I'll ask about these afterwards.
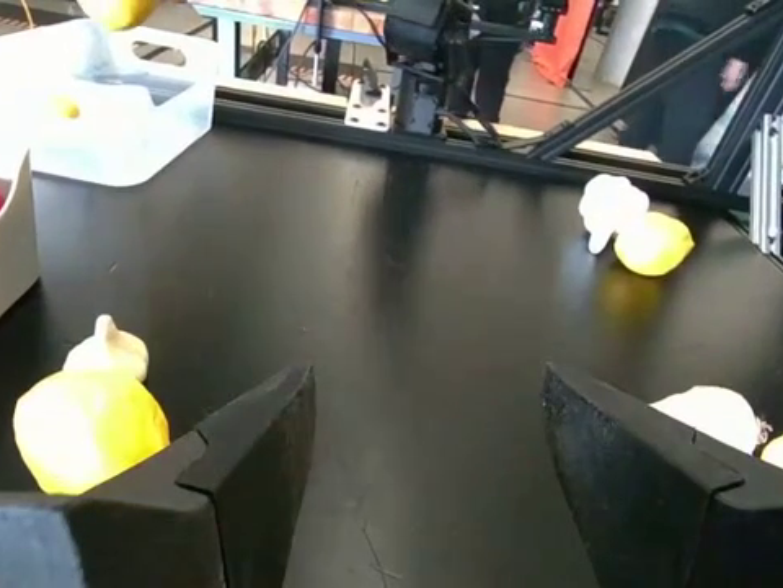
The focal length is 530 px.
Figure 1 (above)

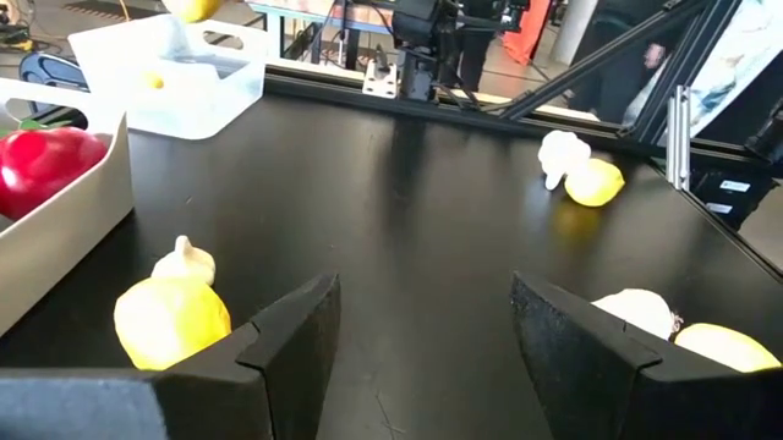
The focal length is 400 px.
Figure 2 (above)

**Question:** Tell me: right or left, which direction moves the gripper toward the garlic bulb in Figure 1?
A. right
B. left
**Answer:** A.

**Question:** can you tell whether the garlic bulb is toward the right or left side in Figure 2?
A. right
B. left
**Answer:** A.

